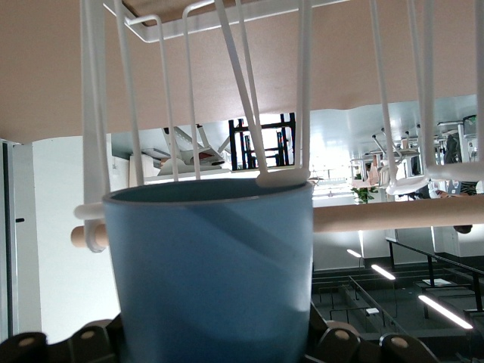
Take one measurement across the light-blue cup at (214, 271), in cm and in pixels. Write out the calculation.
Actual size: about 6.8 cm
Endpoints: (114, 271), (311, 271)
Apparent size = 311 - 114 = 197 px
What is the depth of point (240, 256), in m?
0.084
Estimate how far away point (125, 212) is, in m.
0.087
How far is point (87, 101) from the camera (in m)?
0.162
